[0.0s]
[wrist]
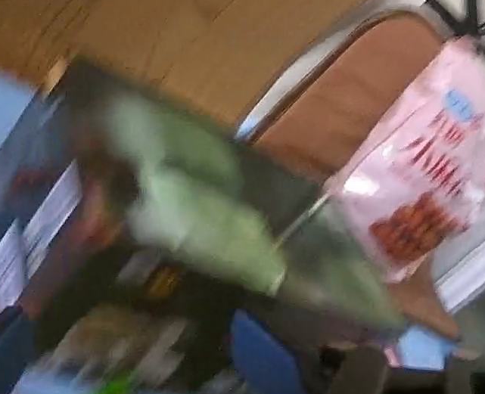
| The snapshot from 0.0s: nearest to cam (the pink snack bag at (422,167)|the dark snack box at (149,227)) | the dark snack box |
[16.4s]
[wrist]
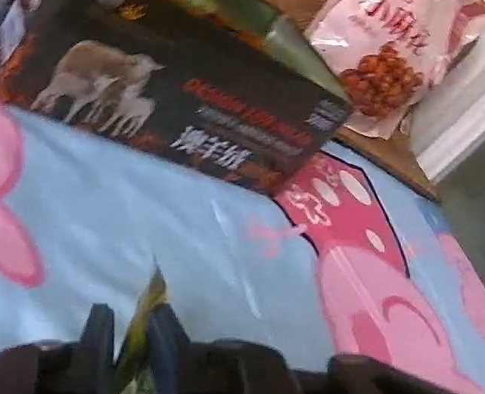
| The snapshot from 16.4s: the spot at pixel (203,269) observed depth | 0.274 m |
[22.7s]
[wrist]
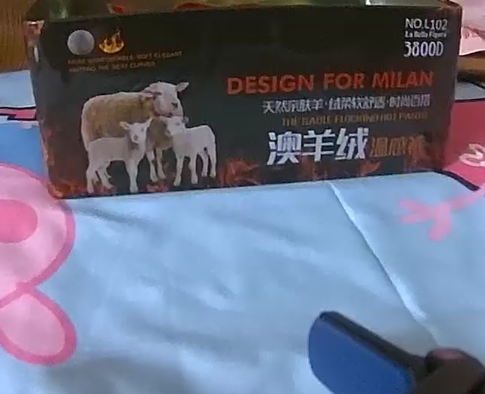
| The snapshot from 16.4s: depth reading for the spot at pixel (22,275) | 0.194 m |
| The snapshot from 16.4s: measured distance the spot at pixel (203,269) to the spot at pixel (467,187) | 0.606 m |
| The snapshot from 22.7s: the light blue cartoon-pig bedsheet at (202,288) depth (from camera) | 0.201 m |
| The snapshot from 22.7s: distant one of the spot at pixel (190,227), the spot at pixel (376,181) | the spot at pixel (376,181) |
